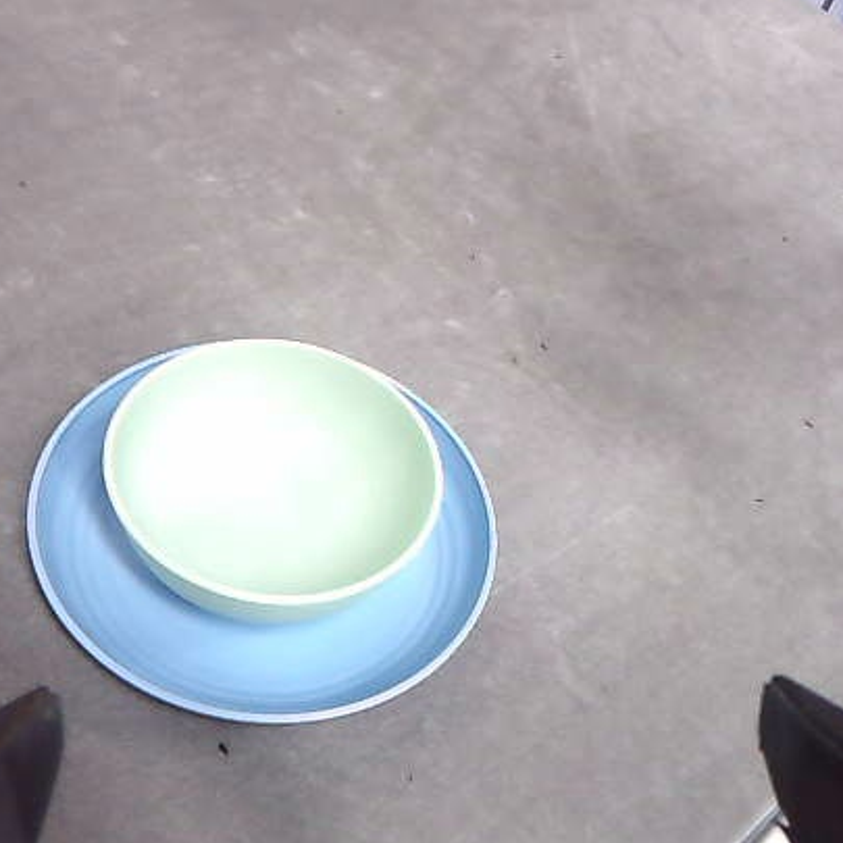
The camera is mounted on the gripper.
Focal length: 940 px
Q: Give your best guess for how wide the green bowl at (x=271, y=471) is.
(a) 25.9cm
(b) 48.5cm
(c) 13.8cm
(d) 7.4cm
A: (c)
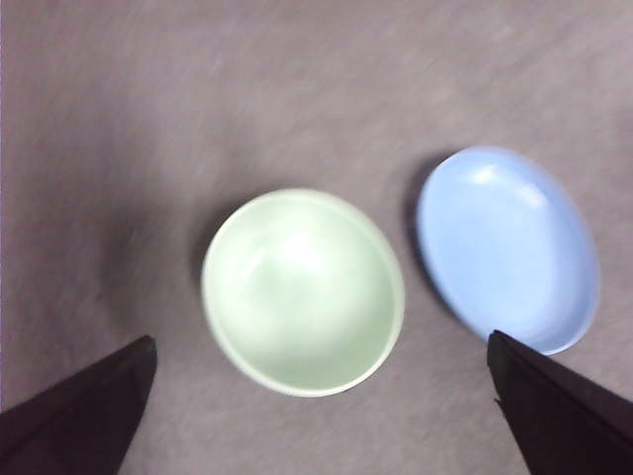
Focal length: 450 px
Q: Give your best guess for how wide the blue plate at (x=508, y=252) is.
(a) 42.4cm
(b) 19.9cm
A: (b)
